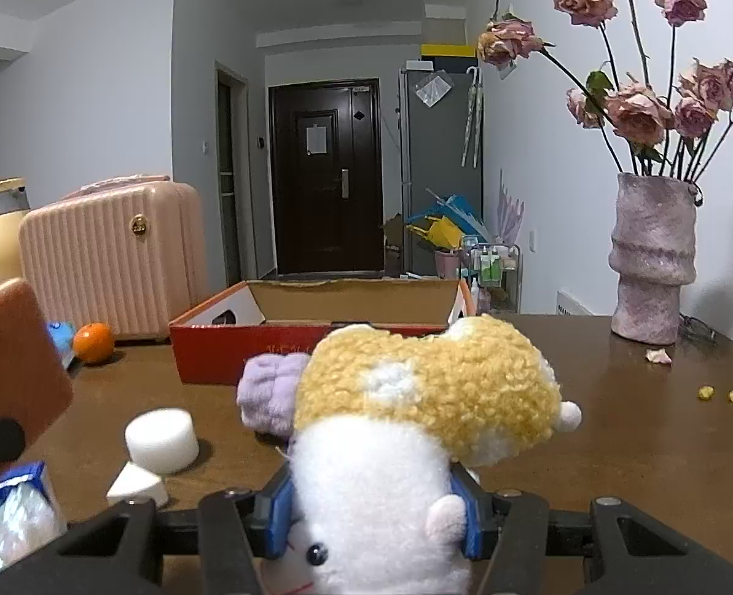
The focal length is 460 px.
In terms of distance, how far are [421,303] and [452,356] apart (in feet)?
1.671

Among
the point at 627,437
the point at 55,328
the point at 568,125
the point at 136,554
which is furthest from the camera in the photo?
the point at 568,125

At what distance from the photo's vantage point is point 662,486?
0.269 metres

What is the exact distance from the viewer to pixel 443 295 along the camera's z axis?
644mm

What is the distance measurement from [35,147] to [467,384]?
368.2 cm

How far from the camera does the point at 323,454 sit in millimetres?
117

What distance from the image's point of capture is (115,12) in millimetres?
2367

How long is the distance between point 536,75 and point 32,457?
6.562 feet

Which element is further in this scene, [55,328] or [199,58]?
[199,58]

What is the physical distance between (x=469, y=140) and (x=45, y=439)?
3.041m

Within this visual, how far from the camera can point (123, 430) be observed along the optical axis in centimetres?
38.3

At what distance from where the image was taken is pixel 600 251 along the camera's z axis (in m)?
1.209

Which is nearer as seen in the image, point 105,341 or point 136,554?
point 136,554

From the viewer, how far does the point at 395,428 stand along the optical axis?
0.125m

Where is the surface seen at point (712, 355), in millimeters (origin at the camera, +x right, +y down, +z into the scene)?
(494, 64, 515)

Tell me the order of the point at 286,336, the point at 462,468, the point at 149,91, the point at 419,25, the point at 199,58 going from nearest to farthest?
the point at 462,468 → the point at 286,336 → the point at 149,91 → the point at 199,58 → the point at 419,25

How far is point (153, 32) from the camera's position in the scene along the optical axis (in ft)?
7.916

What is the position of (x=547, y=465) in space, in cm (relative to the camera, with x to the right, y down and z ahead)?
(14.0, 12.5, 31.4)

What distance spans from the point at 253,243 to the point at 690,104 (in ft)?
13.223

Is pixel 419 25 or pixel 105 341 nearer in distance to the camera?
pixel 105 341

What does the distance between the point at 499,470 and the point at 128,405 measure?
0.379 meters

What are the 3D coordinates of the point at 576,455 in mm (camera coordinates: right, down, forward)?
(169, 122, 324)

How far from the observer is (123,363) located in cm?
56.0
